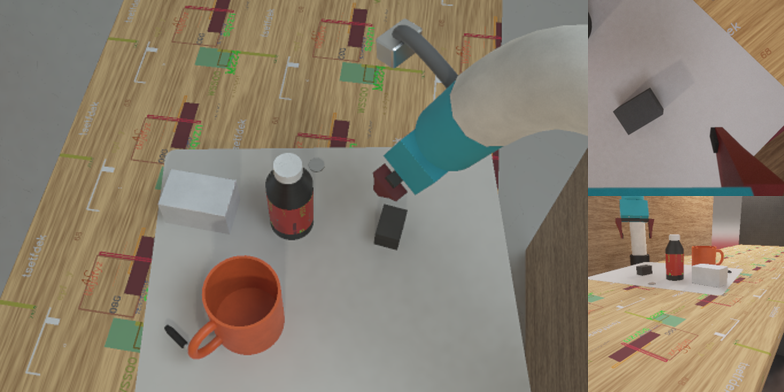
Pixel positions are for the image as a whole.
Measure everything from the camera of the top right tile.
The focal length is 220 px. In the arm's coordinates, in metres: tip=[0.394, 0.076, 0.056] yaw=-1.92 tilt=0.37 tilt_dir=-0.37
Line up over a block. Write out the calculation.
Block: at (639, 111)
Where the gripper would land: (656, 105)
Offset right in the image ≈ -0.016 m
Offset up in the image ≈ -0.006 m
Image right, in the arm's axes = (cos(yaw), sin(yaw)) = (cos(-1.92), sin(-1.92)) = (-0.342, -0.940)
Image up, in the arm's axes = (-sin(yaw), cos(yaw)) = (0.940, -0.342)
Move = offset right × image right + offset up × image up = -0.016 × (-0.342, -0.940) + (-0.006) × (0.940, -0.342) = (0.000, 0.017) m
Goal = tip + move = (0.394, 0.076) + (0.000, 0.017) = (0.394, 0.093) m
Length of the move = √(0.000² + 0.017²) = 0.017 m
Lined up already (within 0.02 m)? 0.017 < 0.02, so yes
